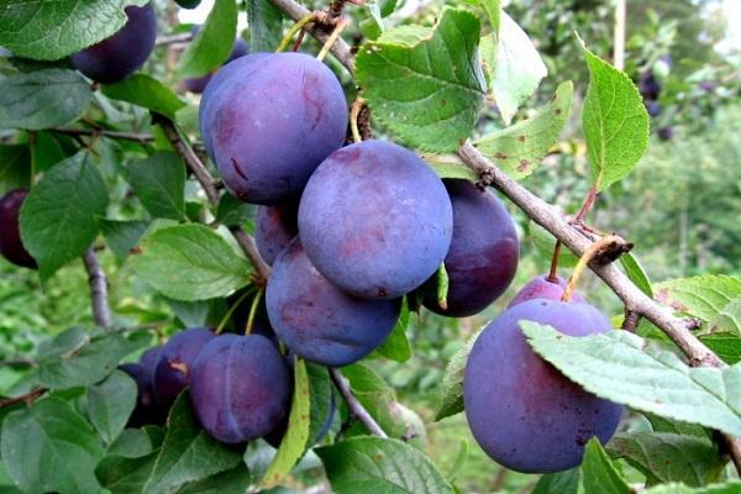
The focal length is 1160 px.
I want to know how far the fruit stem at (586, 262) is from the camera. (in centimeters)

The fruit stem at (586, 262) sits about 31.0 cm away.

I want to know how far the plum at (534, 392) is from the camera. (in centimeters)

The plum at (534, 392) sits about 29.2 cm away.

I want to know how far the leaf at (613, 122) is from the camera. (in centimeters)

The leaf at (613, 122) sits about 33.7 cm away.

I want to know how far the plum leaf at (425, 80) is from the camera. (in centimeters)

The plum leaf at (425, 80) sits about 29.6 cm away.

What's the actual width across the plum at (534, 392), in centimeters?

Close to 4.0 cm.

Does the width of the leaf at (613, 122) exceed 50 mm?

No.

